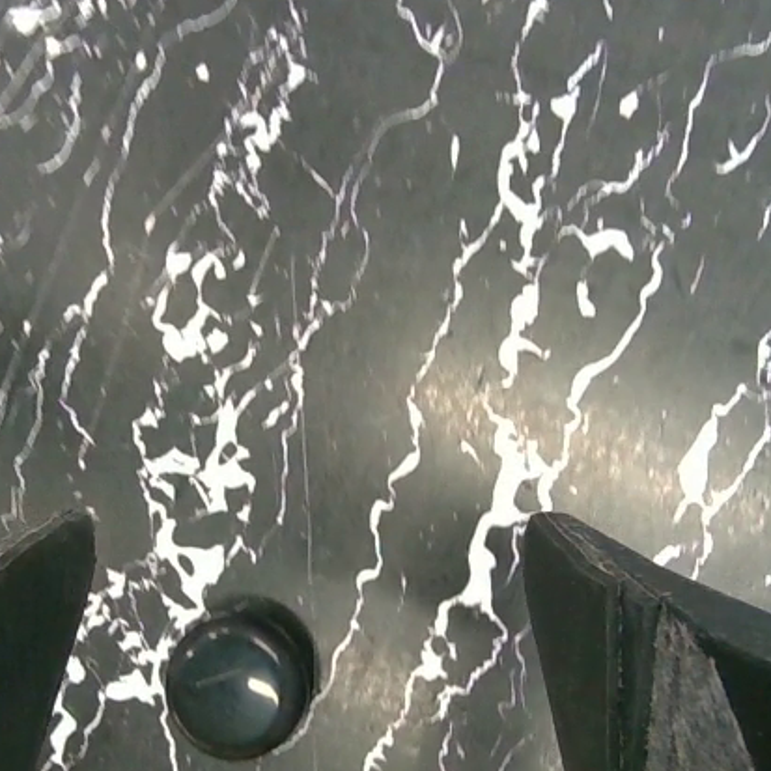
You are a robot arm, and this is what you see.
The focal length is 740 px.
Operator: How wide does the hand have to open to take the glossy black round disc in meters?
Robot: 0.052 meters
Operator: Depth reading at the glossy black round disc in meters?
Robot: 0.240 meters
